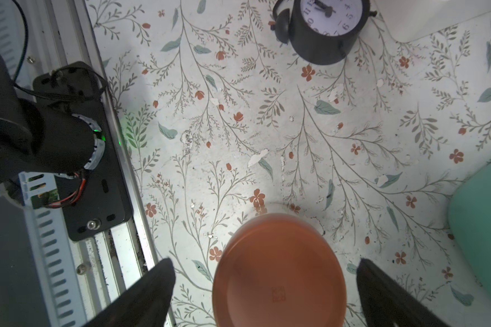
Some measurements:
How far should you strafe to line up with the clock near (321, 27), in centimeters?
6.1 centimeters right.

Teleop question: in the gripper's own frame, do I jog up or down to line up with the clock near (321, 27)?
Up.

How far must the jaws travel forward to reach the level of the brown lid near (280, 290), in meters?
0.008 meters.

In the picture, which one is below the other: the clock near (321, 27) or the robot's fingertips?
The robot's fingertips.

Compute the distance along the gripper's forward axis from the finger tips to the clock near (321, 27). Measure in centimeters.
19.3 centimeters.

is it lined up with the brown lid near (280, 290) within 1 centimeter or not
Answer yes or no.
No.

